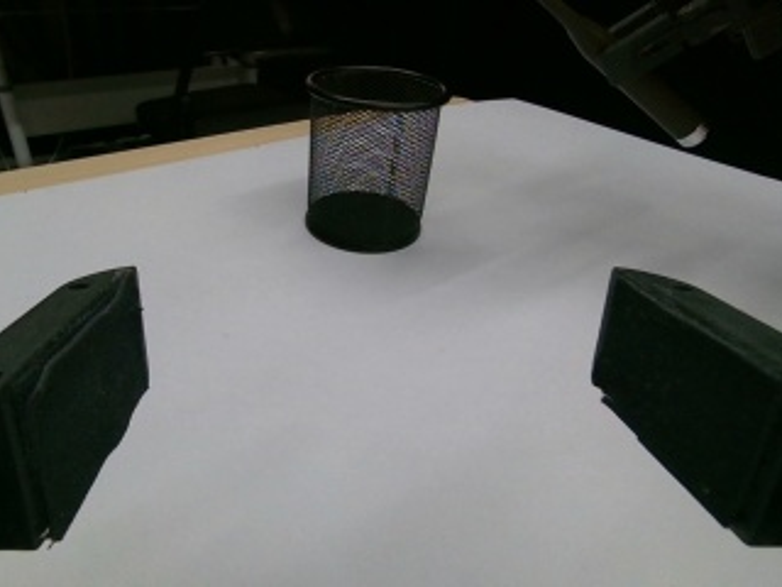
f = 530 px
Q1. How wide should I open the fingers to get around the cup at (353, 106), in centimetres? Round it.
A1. 8 centimetres

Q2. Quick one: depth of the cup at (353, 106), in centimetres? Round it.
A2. 30 centimetres

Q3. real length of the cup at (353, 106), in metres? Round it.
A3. 0.13 metres

